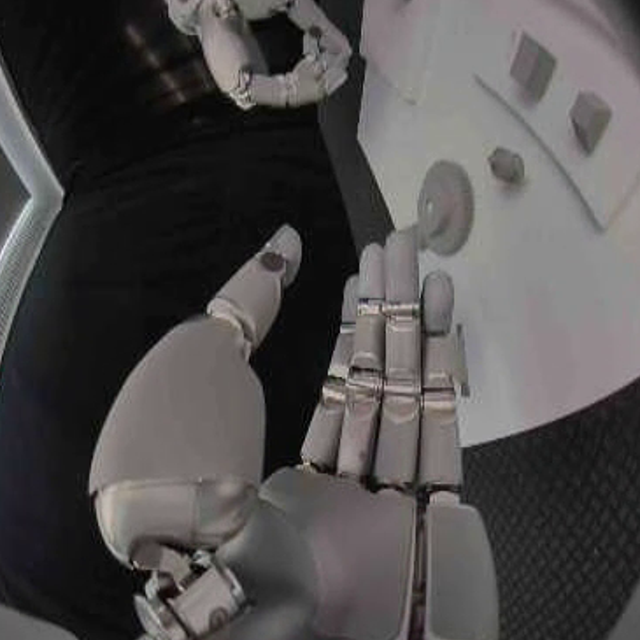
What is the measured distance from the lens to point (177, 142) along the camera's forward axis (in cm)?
119.2

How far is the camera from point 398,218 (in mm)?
260

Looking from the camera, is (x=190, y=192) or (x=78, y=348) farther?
(x=190, y=192)

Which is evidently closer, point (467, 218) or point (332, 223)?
point (467, 218)

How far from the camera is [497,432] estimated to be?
0.14 metres

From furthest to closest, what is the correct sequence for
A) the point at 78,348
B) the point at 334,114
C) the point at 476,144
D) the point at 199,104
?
the point at 199,104
the point at 78,348
the point at 334,114
the point at 476,144

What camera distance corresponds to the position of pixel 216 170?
107.4cm

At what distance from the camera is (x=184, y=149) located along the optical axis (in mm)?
1163

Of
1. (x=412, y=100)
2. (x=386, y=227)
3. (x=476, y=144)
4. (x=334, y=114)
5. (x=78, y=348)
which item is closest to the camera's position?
(x=476, y=144)

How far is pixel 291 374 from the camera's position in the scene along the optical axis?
2.178 ft

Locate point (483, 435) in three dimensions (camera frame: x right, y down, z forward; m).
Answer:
(0.129, 0.069, 0.155)

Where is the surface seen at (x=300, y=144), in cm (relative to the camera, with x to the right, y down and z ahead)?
(-8.6, -75.3, 115.6)

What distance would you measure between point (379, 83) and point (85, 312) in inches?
49.40

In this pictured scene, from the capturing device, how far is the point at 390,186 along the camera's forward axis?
27.1 centimetres

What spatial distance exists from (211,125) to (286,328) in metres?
1.24

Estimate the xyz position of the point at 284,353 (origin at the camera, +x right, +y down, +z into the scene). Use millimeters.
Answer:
(-103, 78, 693)

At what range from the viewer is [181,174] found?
1078 millimetres

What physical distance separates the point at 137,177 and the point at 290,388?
4.598ft

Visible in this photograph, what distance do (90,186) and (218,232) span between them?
50.55 inches

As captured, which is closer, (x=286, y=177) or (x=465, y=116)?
(x=465, y=116)

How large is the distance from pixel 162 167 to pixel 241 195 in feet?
2.09

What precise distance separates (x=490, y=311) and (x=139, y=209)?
1440 mm

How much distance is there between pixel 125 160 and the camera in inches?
44.58
